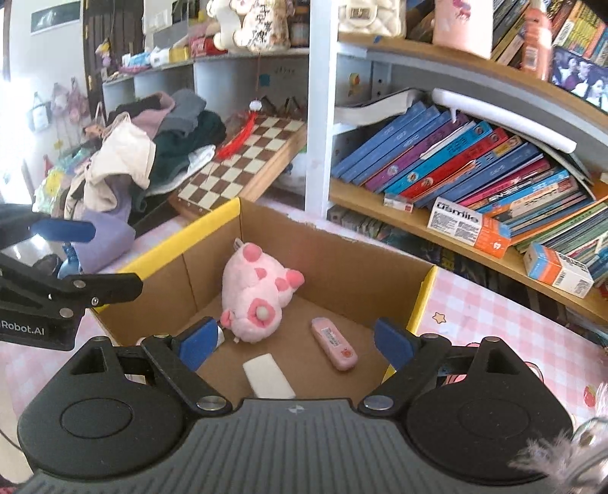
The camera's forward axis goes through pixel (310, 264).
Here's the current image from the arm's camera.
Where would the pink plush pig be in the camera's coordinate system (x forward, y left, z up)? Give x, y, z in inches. (11.3, 1.5, -1.8)
